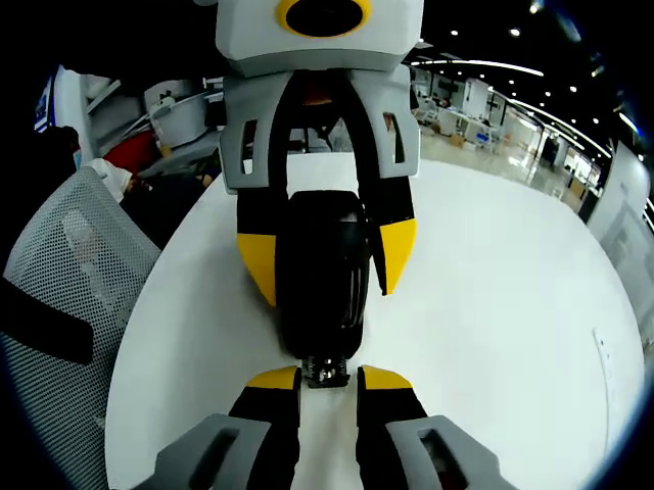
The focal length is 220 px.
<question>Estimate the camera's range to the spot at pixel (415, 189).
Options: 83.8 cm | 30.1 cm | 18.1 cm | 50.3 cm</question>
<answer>30.1 cm</answer>
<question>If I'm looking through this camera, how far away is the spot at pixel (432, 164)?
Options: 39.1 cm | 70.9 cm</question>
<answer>39.1 cm</answer>
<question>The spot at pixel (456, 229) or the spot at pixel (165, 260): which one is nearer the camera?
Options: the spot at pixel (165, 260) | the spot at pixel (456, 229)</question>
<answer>the spot at pixel (165, 260)</answer>
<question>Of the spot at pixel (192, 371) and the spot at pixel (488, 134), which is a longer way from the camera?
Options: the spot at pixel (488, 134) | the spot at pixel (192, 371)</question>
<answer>the spot at pixel (488, 134)</answer>
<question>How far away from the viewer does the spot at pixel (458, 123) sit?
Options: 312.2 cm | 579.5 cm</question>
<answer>312.2 cm</answer>
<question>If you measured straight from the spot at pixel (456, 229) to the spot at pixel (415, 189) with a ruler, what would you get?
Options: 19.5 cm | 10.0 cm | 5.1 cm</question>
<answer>10.0 cm</answer>
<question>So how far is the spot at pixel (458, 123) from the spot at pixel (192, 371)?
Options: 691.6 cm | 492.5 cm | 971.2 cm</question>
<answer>492.5 cm</answer>
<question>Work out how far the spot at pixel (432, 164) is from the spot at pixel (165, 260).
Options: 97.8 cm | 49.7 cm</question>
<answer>49.7 cm</answer>
